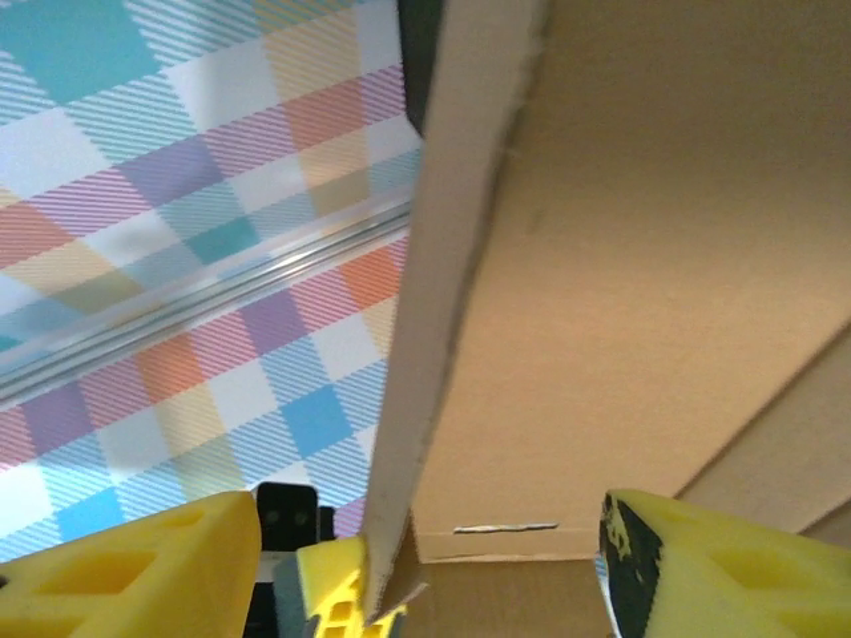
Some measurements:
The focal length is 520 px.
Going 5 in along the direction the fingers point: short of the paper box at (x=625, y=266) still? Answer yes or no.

no

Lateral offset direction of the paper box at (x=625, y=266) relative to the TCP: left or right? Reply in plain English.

The lateral correction needed for the paper box at (x=625, y=266) is to the right.

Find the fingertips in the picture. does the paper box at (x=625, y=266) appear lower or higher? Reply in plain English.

The paper box at (x=625, y=266) is higher in the picture.

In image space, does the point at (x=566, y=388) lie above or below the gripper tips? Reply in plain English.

The point at (x=566, y=388) appears above the gripper tips in the photo.

